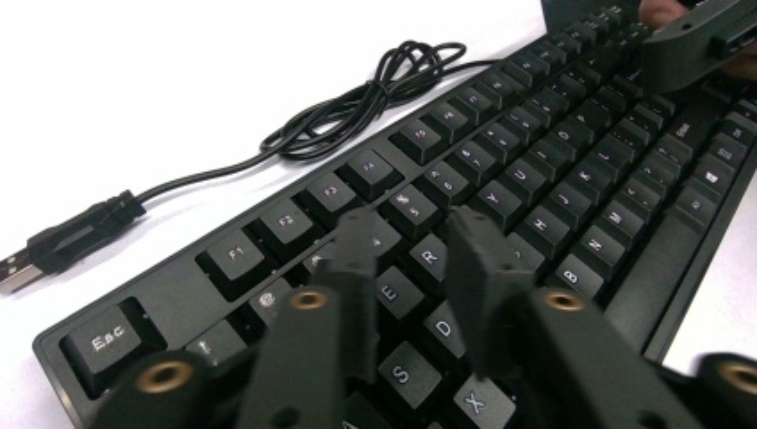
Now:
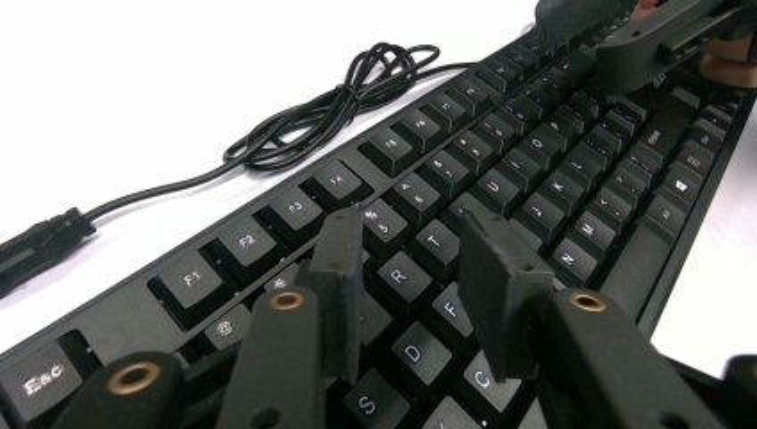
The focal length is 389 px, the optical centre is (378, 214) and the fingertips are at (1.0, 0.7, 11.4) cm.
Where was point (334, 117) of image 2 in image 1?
[364, 110]
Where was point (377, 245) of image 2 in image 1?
[408, 228]
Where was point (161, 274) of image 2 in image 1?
[208, 249]
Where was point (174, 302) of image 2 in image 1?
[220, 275]
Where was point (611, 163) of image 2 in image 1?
[639, 155]
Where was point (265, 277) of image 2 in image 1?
[302, 255]
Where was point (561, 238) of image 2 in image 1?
[588, 226]
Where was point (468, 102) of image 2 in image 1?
[495, 96]
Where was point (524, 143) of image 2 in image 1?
[550, 135]
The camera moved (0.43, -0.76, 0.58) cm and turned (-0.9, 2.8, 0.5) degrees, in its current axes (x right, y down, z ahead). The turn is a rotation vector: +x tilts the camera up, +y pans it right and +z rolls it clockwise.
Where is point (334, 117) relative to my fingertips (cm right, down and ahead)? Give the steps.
Match in image 1: (364, 110)
Lens distortion: small
Corrected for the turn = (364, 110) rotated by (0.9, -2.8, -0.5) degrees = (344, 103)
Shift in y = 103 − 117 = -14 px
Pixels from centre = 103 − 214 = -111 px
Depth = (focal length × move down − pixels from centre × move ahead) / shift = (389 × (-0.76) − (-111) × 0.58) / (-14) = (-295.64 − (-64.38)) / (-14) = -231.26 / (-14) = 16.5 cm
Right of the camera = (x − centre x) × depth / focal length = (334 − 378) × 16.5 / 389 = -1.9 cm
Down from the camera = (y − centre y) × depth / focal length = (117 − 214) × 16.5 / 389 = -4.1 cm
From the fingertips = (right, down, depth) − fingertips = (-1.9, -4.1, 16.5) − (1.0, 0.7, 11.4) = (-2.9, -4.8, 5.1) cm
Between the fingers? no
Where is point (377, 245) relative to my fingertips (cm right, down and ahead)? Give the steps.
Match in image 1: (408, 228)
Lens distortion: small
Corrected for the turn = (408, 228) rotated by (0.9, -2.8, -0.5) degrees = (389, 222)
Shift in y = 222 − 245 = -23 px
Pixels from centre = 222 − 214 = 8 px
Depth = (focal length × move down − pixels from centre × move ahead) / shift = (389 × (-0.76) − 8 × 0.58) / (-23) = (-295.64 − 4.64) / (-23) = -300.28 / (-23) = 13.1 cm
Right of the camera = (x − centre x) × depth / focal length = (377 − 378) × 13.1 / 389 = 0.0 cm
Down from the camera = (y − centre y) × depth / focal length = (245 − 214) × 13.1 / 389 = 1.0 cm
From the fingertips = (right, down, depth) − fingertips = (0.0, 1.0, 13.1) − (1.0, 0.7, 11.4) = (-1.0, 0.3, 1.7) cm
Between the fingers? no
